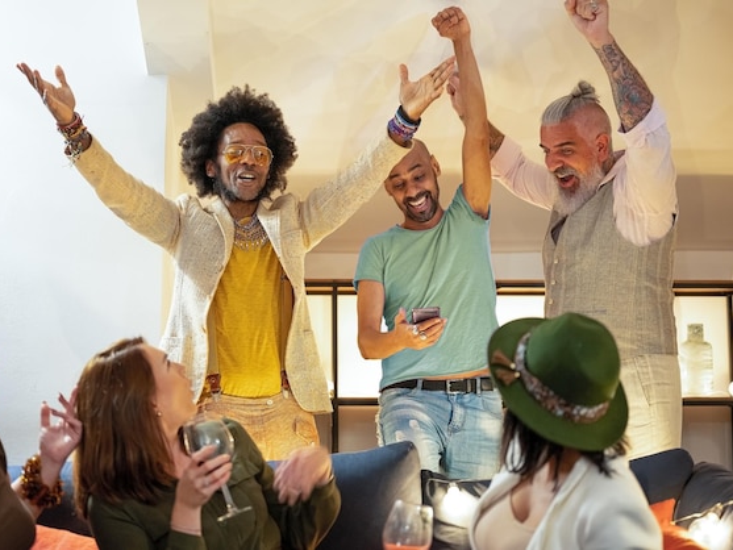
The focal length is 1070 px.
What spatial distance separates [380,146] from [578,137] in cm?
63

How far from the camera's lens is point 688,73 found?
423 cm

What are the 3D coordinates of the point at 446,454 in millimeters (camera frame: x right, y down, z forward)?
(245, 548, 3276)

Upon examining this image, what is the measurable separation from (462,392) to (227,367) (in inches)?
28.6

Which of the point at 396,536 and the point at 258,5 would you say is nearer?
the point at 396,536

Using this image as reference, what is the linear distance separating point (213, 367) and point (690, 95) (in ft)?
7.57

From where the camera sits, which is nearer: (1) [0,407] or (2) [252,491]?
(2) [252,491]

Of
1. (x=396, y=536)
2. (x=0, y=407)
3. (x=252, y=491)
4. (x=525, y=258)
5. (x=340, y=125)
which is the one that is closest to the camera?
(x=396, y=536)

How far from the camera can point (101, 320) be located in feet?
12.7

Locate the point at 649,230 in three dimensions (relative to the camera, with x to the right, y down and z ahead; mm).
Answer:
(849, -132, 3228)

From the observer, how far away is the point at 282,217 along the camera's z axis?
11.1 ft

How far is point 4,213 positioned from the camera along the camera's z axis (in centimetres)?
388

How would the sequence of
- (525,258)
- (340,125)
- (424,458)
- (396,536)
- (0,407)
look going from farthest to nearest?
(525,258) → (340,125) → (0,407) → (424,458) → (396,536)

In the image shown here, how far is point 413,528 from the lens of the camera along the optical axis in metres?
2.09

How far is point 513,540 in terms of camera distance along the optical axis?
6.74 feet

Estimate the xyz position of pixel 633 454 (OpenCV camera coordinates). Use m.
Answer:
(0.79, 0.53, 3.19)

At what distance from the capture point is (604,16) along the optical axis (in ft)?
10.7

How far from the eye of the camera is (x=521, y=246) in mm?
5282

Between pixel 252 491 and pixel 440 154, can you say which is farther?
pixel 440 154

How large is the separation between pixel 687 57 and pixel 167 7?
6.48 feet

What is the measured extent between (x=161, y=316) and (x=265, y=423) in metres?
0.82

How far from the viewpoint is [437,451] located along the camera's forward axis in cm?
325

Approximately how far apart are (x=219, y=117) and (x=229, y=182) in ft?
0.88
